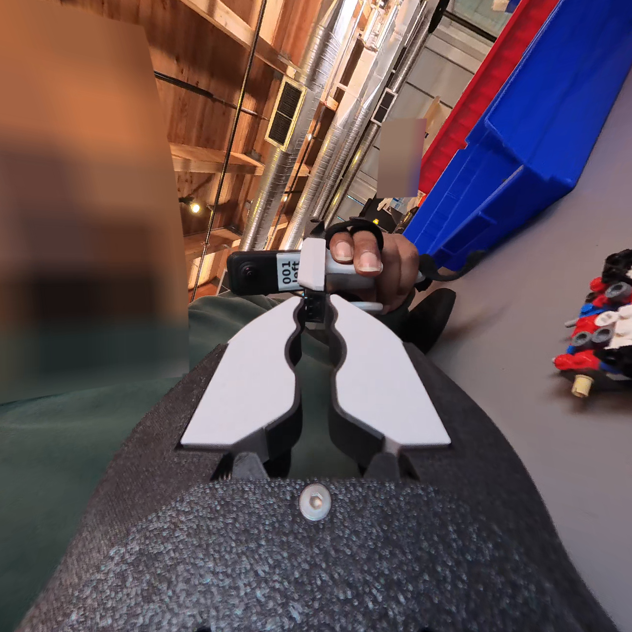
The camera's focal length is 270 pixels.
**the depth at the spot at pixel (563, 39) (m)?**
It's roughly 0.274 m from the lens.

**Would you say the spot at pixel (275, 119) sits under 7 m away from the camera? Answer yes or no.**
yes

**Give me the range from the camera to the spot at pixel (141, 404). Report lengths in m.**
That's 0.230 m.

